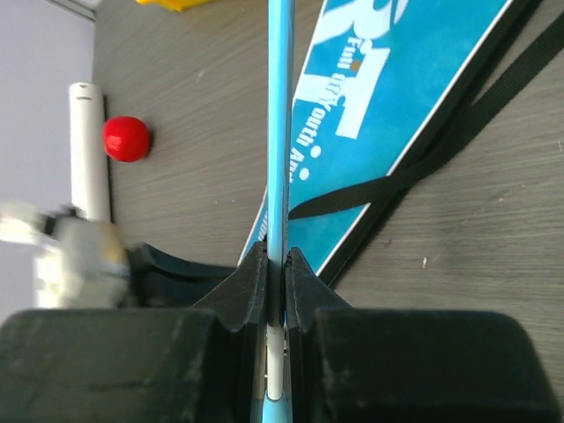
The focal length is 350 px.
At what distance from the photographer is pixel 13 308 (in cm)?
72.5

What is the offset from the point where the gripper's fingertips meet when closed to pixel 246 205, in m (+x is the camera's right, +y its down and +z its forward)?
(-0.044, -0.025, 0.284)

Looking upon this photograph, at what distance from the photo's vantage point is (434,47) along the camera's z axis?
272mm

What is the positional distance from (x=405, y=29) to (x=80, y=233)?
0.290 metres

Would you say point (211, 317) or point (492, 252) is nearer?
point (211, 317)

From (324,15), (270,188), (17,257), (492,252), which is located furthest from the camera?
(17,257)

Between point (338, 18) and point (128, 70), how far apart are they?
0.506 metres

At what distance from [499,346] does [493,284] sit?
0.264 m

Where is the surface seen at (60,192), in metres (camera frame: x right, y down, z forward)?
(-0.526, -0.044, 0.806)

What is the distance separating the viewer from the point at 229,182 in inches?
17.97

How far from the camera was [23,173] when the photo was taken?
0.754m

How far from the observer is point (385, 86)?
0.294 m

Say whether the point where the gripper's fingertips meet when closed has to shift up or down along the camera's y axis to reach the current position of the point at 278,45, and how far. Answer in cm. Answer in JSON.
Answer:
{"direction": "up", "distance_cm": 5.9}

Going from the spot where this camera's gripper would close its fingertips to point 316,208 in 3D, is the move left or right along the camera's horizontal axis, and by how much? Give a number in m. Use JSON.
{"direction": "right", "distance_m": 0.033}

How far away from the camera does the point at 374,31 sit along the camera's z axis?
312 millimetres

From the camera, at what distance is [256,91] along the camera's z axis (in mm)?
437

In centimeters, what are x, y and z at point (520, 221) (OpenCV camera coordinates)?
(17.1, 0.8, 24.7)

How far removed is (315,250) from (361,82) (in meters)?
0.159

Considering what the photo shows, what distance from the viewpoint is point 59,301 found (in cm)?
15.5

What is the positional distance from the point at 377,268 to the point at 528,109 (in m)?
0.170

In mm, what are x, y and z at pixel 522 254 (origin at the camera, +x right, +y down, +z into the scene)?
(171, 31, 245)

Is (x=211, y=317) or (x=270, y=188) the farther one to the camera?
(x=270, y=188)

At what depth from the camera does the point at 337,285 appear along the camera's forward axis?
0.340m

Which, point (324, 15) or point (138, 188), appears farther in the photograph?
point (138, 188)

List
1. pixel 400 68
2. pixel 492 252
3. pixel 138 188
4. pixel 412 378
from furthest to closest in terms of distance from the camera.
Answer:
pixel 138 188 → pixel 400 68 → pixel 492 252 → pixel 412 378

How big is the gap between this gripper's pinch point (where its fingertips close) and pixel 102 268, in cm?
8.4

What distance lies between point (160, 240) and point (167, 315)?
0.554 metres
